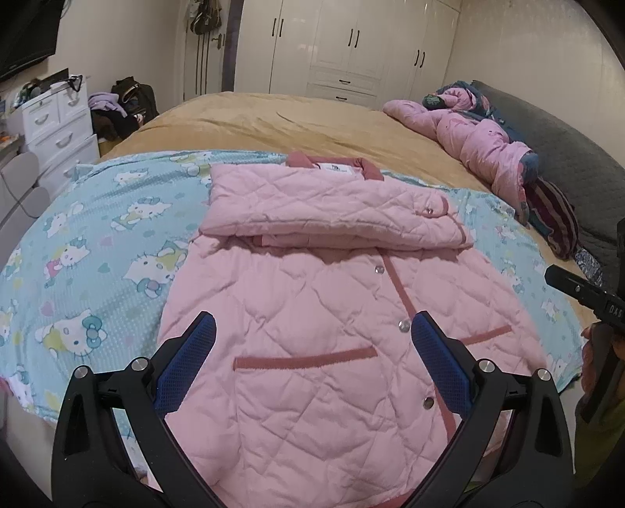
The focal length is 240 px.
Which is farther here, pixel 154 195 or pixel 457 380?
pixel 154 195

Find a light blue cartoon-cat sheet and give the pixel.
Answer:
(97, 242)

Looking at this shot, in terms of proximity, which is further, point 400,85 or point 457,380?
point 400,85

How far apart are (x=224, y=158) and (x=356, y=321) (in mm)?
496

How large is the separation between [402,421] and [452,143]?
4.258 feet

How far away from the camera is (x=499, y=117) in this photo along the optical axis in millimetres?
1068

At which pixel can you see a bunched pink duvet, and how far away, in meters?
[480, 144], 0.817 meters

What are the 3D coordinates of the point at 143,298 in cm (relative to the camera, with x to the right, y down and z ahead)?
(-21.6, 6.3, 24.8)

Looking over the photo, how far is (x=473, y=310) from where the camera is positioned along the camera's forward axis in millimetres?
287

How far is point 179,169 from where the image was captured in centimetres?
48.3

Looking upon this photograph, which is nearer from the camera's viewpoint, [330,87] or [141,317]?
[141,317]

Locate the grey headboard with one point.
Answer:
(566, 156)

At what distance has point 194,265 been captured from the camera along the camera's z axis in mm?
274

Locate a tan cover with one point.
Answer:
(312, 121)

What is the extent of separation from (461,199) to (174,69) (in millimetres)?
3482

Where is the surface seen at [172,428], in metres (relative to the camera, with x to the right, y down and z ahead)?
(-0.120, 0.154, 0.137)

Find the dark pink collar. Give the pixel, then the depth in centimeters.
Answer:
[372,170], 55.1 centimeters

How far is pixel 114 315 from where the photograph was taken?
0.217 m

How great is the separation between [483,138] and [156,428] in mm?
1242

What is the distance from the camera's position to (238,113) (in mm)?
942

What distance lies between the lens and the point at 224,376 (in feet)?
0.608

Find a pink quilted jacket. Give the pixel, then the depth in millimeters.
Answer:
[312, 313], 257 millimeters

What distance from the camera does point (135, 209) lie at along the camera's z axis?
1.222ft
